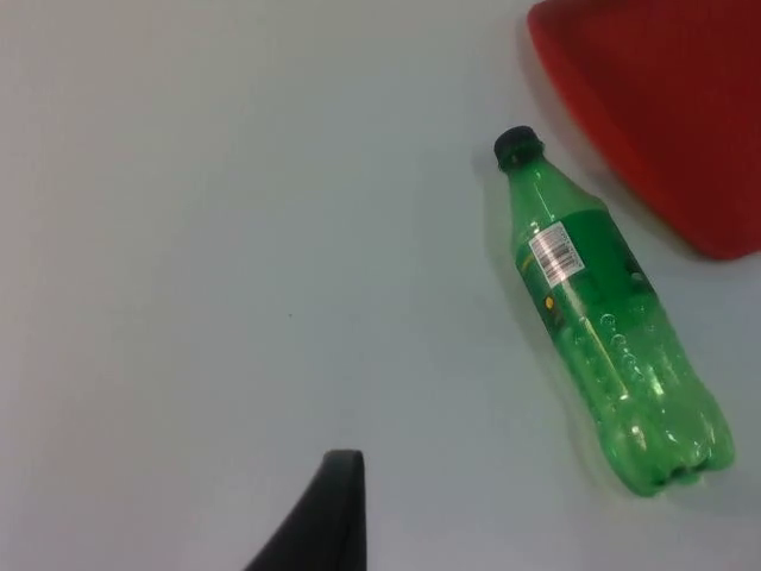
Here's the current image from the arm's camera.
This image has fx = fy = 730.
- Suppose the robot's fingers can barely span the black cap near (x=519, y=145). Would they span the bottle near (x=661, y=425)?
- No
- Suppose the image is rotated so its right edge becomes the top edge. Would the bottle near (x=661, y=425) be below or above the black cap near (x=519, y=145)?
- Above
- Which would hide a smaller part of the camera image when carried close to the lens, the black cap near (x=519, y=145) or the bottle near (x=661, y=425)?
- The black cap
- If the wrist rolled 180 degrees so the camera is upside down, would the bottle near (x=661, y=425) show up to the left or right of the black cap near (x=519, y=145)?
- Left
- A scanner reads this picture one horizontal line at a time, beginning with the bottom line. Which of the bottle near (x=661, y=425) or the black cap near (x=519, y=145) does it reach first?
- The bottle
